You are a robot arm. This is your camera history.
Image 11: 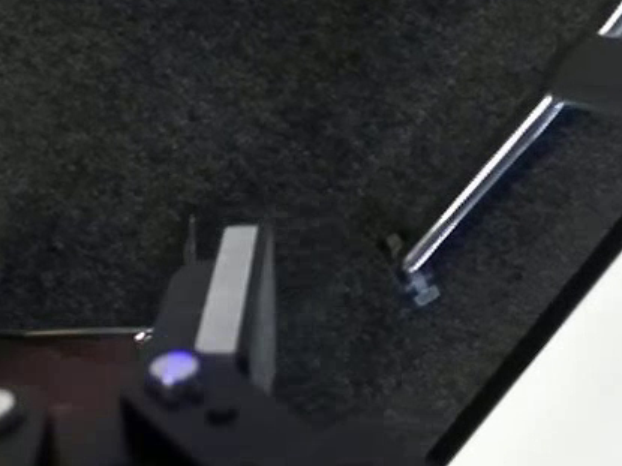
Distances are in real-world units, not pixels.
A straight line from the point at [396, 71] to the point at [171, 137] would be twenty-eight centimetres long.
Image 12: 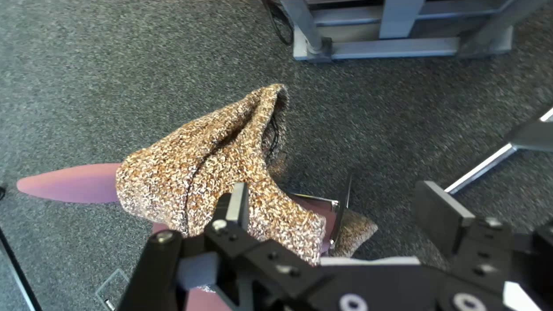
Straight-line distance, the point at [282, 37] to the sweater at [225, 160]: eighty-seven centimetres.
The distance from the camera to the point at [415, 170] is one hundred four centimetres.
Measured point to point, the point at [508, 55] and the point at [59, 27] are one hundred seventy-one centimetres apart.
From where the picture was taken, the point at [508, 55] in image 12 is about ninety-five centimetres away.
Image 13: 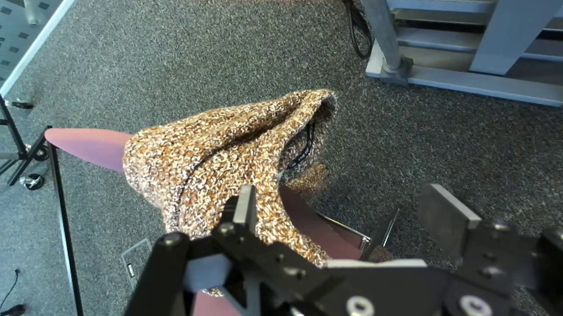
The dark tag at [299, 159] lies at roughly thirty-three centimetres from the camera.
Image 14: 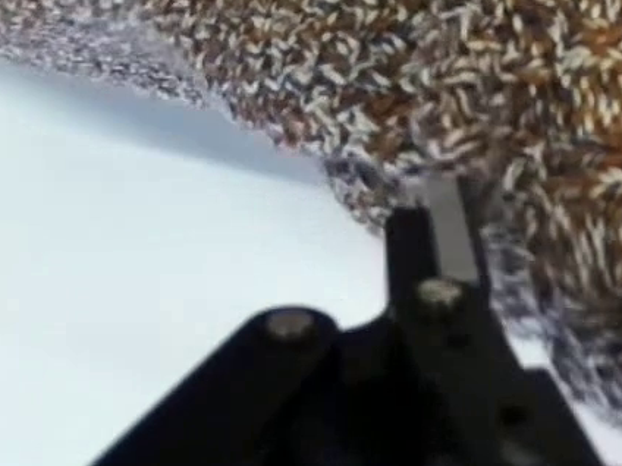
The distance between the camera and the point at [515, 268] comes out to sixteen centimetres.
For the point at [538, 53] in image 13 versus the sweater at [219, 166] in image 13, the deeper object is the point at [538, 53] in image 13.
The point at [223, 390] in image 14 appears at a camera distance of eleven centimetres.
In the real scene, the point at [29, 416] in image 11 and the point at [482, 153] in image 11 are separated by one hundred twenty-five centimetres, point to point.
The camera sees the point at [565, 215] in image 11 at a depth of one hundred thirty-three centimetres.
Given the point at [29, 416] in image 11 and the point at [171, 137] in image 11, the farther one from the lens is the point at [171, 137] in image 11.
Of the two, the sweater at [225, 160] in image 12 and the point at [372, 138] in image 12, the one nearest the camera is the sweater at [225, 160] in image 12.
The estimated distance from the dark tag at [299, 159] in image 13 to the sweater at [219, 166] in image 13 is eight centimetres.
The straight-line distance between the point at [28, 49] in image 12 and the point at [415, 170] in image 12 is one hundred seventy-three centimetres.
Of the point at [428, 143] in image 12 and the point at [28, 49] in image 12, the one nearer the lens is the point at [428, 143] in image 12.
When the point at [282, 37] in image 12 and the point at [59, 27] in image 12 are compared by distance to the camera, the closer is the point at [282, 37] in image 12.
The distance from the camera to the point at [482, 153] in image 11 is one hundred thirty-three centimetres.
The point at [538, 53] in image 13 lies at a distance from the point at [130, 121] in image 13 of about one hundred fifty-four centimetres.
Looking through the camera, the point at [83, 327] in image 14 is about seventy centimetres away.
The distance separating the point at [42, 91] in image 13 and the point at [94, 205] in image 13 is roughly eighty-five centimetres.
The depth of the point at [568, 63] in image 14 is sixteen centimetres.
